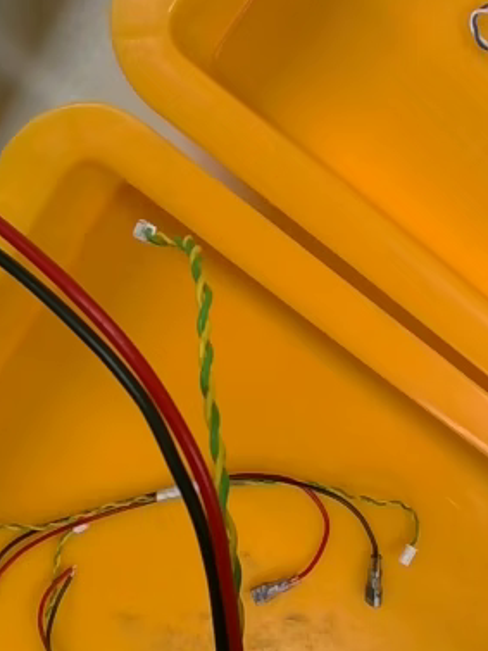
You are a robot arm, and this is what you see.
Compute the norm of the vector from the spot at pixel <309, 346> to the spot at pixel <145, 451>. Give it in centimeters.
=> 7.8
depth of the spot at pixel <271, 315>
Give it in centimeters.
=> 25.9
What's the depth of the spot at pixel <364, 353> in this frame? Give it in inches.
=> 7.7
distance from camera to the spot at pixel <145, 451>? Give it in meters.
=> 0.272
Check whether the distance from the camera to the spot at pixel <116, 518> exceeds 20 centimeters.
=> Yes
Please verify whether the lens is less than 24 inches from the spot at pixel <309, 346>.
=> Yes
